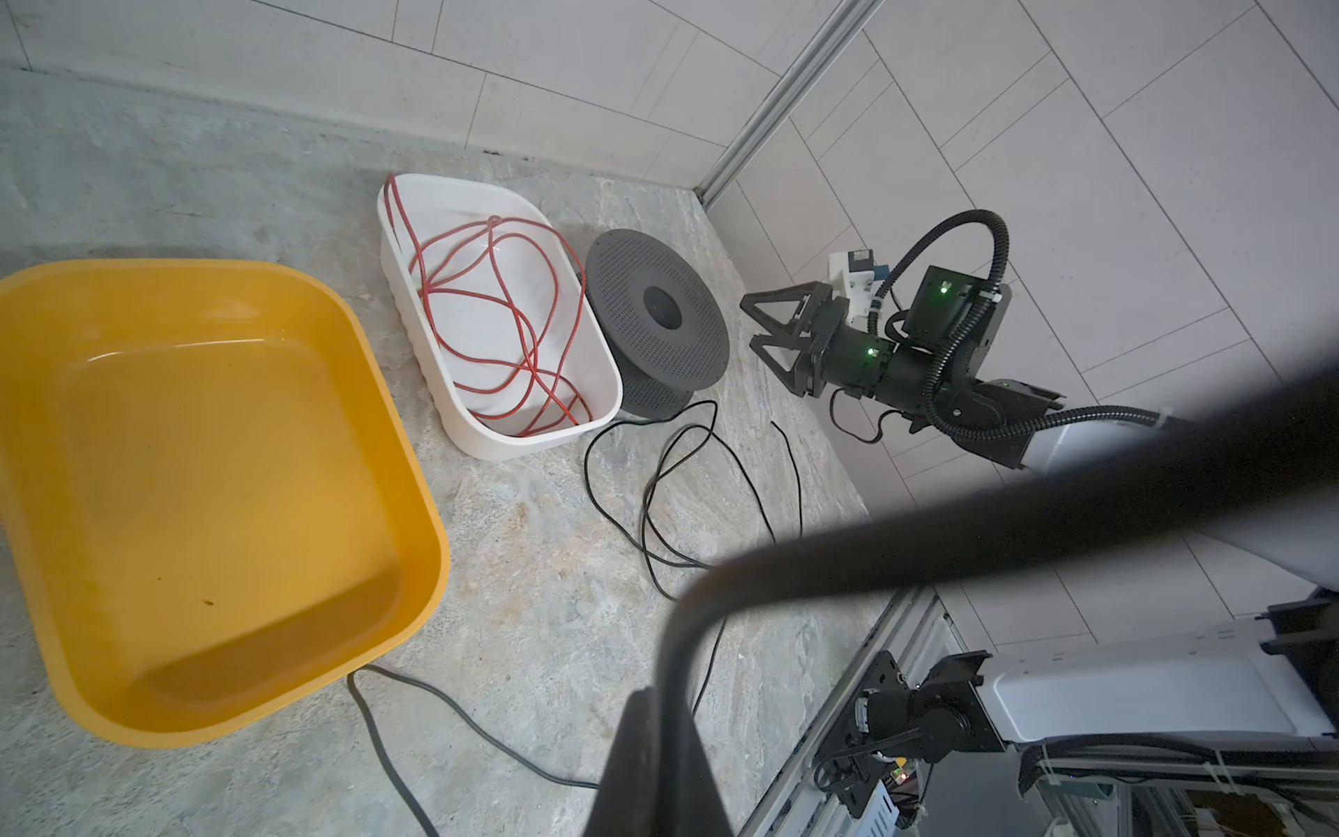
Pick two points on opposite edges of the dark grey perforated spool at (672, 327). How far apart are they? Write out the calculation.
True span ≈ 19.5 cm
Opposite edges: (592, 244), (720, 377)
Span in the image = √((720 − 592)² + (377 − 244)²) = 185 px
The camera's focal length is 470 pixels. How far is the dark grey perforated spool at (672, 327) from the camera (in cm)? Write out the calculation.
Distance from the camera = focal length × true span / span in the image = 470 × 19.5 / 185 = 49.5 cm
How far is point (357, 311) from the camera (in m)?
0.39
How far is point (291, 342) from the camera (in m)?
0.34
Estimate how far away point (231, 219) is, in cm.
36.1
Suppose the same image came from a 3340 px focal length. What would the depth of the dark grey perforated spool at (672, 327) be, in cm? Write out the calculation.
Distance from the camera = focal length × true span / span in the image = 3340 × 19.5 / 185 = 352.1 cm
